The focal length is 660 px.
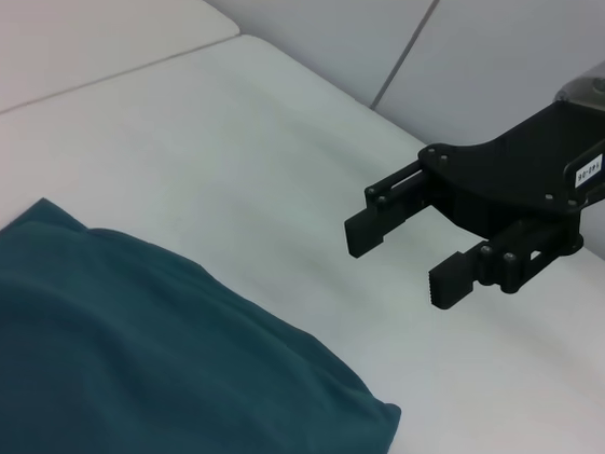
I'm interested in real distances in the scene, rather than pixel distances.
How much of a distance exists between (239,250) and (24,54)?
0.802 ft

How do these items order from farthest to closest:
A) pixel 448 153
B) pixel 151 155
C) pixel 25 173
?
pixel 151 155, pixel 25 173, pixel 448 153

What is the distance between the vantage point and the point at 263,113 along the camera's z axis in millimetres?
647

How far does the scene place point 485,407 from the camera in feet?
1.51

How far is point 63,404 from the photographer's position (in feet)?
1.02

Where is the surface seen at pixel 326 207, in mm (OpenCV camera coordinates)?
(20, -17, 564)

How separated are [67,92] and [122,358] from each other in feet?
0.85

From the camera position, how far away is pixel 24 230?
15.07 inches

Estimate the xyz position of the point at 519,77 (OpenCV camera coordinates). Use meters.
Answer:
(0.231, -0.160, 0.718)

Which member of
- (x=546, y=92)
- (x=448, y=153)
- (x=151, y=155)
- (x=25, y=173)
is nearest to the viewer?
(x=448, y=153)

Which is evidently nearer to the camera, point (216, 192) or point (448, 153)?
point (448, 153)

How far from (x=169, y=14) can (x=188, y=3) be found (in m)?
0.06

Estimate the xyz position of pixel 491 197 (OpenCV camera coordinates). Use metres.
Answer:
(0.083, -0.013, 0.295)

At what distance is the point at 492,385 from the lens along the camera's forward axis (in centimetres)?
48.3

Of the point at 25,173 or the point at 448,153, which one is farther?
the point at 25,173

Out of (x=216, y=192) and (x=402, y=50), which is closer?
(x=216, y=192)

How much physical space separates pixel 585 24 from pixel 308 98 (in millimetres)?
286

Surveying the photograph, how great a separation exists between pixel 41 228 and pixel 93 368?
10.3cm

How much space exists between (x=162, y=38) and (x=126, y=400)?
44.2 centimetres

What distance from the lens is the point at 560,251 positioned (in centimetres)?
29.7

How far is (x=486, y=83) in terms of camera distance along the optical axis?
0.73 metres

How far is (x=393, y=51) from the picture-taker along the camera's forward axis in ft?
2.48

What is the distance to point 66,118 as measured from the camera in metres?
0.49
